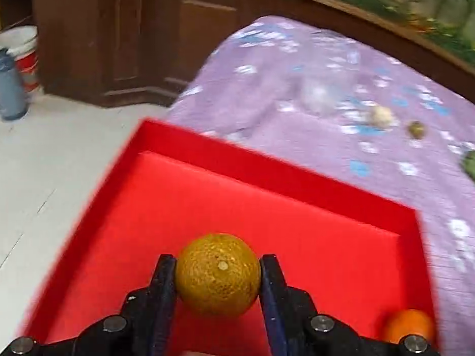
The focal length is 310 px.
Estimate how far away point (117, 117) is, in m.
1.471
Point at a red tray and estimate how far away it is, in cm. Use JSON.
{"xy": [271, 195], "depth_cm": 23.7}
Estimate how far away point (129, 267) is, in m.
0.174
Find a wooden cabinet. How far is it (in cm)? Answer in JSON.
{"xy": [128, 32], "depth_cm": 127.4}
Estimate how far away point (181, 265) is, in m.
0.110
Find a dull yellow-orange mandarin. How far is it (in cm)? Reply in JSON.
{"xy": [218, 274], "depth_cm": 10.4}
